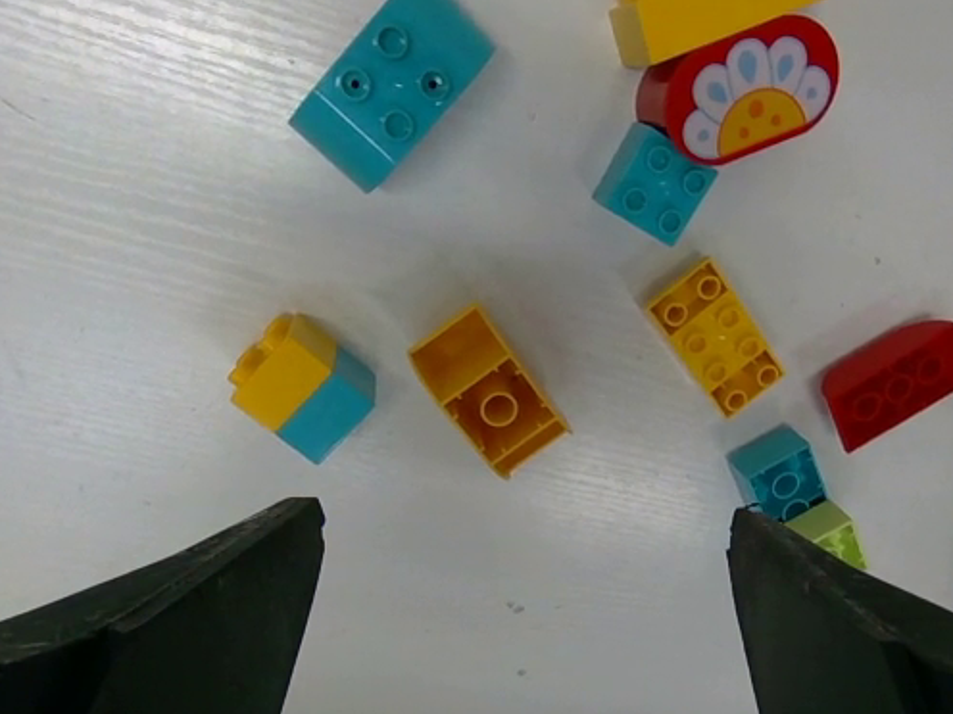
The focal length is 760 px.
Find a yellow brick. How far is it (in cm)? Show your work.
Pixel: (285, 367)
Endpoints: (246, 411), (318, 329)
Size in the image = √((318 - 246)² + (411 - 329)²) = 109 px
Real size ≈ 3.9 cm
Depth = focal length × real size / size in the image = 760 × 3.9 / 109 = 27.2 cm
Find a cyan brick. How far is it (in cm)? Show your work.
Pixel: (421, 50)
Endpoints: (327, 158), (459, 8)
Size in the image = √((459 - 327)² + (158 - 8)²) = 200 px
Real size ≈ 6.0 cm
Depth = focal length × real size / size in the image = 760 × 6.0 / 200 = 22.8 cm
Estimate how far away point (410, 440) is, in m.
0.31
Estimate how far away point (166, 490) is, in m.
0.30
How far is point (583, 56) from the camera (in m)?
0.26
